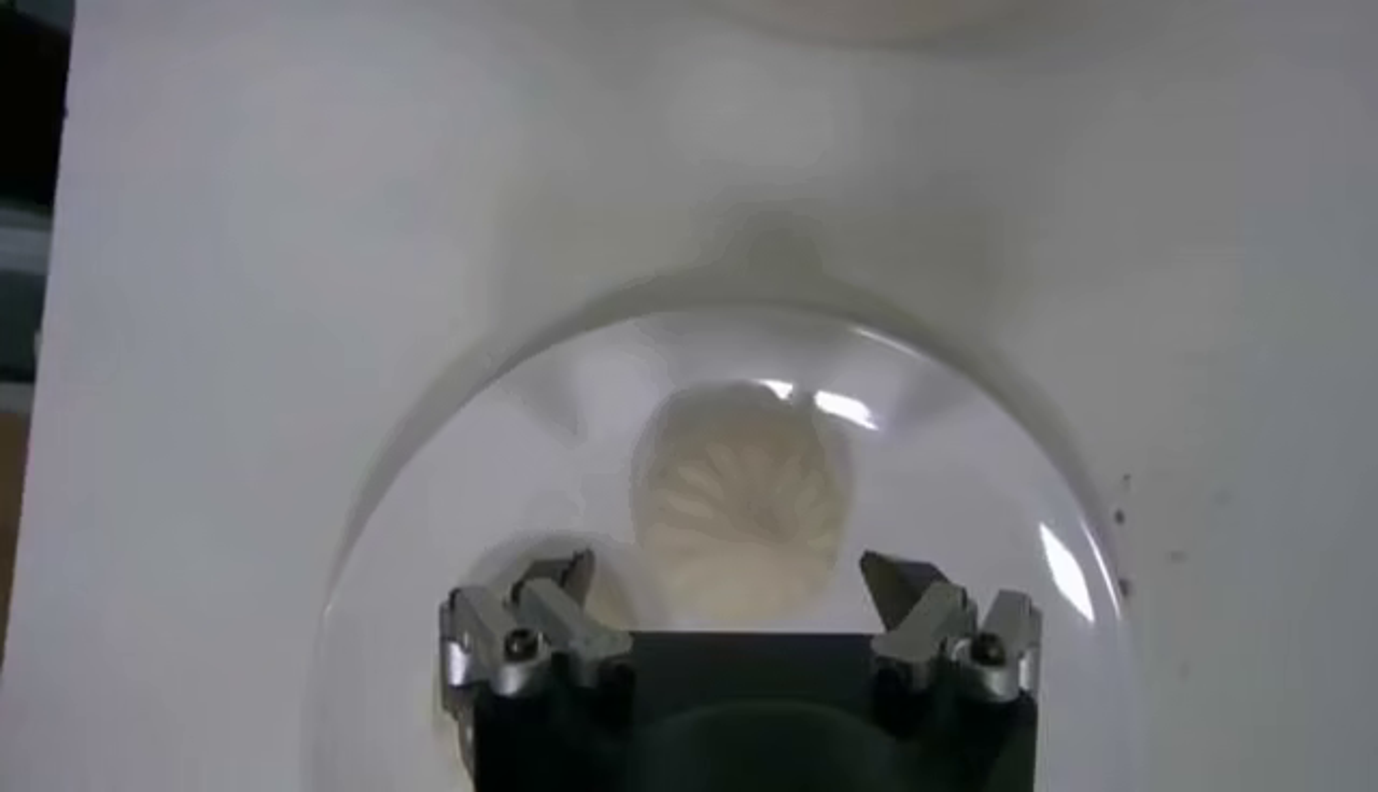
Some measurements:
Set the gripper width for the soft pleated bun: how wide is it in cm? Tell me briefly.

My estimate is 8.8 cm.

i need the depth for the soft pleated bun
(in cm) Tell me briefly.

It's 28.5 cm away.

